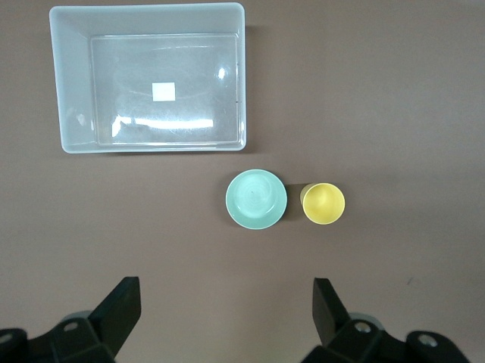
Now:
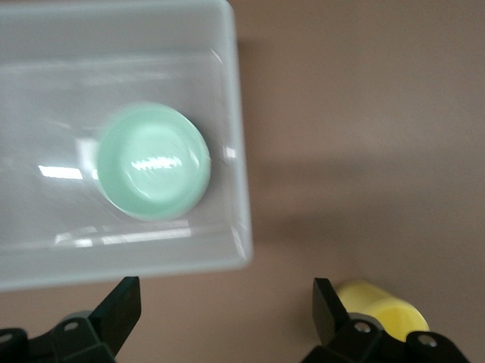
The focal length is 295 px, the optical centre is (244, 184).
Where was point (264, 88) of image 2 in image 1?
[264, 57]
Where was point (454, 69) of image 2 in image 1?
[386, 50]
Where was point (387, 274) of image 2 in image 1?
[333, 179]
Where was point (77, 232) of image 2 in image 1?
[148, 137]
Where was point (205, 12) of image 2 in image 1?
[230, 11]
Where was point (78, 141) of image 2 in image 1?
[152, 82]
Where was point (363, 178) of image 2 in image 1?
[321, 117]
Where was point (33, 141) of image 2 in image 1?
[127, 81]
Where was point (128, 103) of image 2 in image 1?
[182, 61]
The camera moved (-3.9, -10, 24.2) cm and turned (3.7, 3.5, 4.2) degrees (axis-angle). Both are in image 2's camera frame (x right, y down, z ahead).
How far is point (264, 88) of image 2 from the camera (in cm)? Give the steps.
Same point in image 1: (264, 57)
Lens distortion: small
With the camera's turn undone = (264, 57) rotated by (-3.7, -3.5, -4.2) degrees = (237, 79)
Parallax in x = 237 - 264 = -27 px
Pixels from centre = 237 - 244 = -7 px
Depth = (focal length × move right - pixels from centre × move ahead) / parallax = (295 × (-3.9) - (-7) × 24.2) / (-27) = (-1150.5 - (-169.4)) / (-27) = -981.1 / (-27) = 36.3 cm
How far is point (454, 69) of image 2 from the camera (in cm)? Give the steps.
Same point in image 1: (386, 50)
Lens distortion: small
With the camera's turn undone = (386, 50) rotated by (-3.7, -3.5, -4.2) degrees = (352, 67)
Parallax in x = 352 - 454 = -102 px
Pixels from centre = 352 - 244 = 108 px
Depth = (focal length × move right - pixels from centre × move ahead) / parallax = (295 × (-3.9) - 108 × 24.2) / (-102) = (-1150.5 - 2613.6) / (-102) = -3764.1 / (-102) = 36.9 cm
